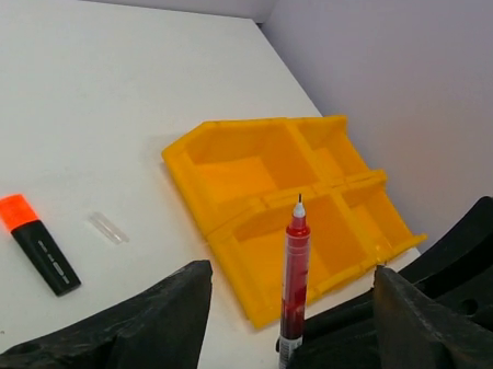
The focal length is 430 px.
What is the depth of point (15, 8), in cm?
53.0
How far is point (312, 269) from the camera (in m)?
0.59
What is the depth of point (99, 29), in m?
0.60
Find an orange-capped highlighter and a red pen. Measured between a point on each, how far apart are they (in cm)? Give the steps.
Orange-capped highlighter: pixel (13, 208), depth: about 39.1 cm
Red pen: pixel (298, 232), depth: about 15.2 cm
Offset in the image plane: about 26.7 cm
Depth offset = 39.1 - 15.2 = 23.9 cm
Total distance = sqrt(offset in the image plane^2 + depth offset^2) = sqrt(26.7^2 + 23.9^2) = 35.8 cm
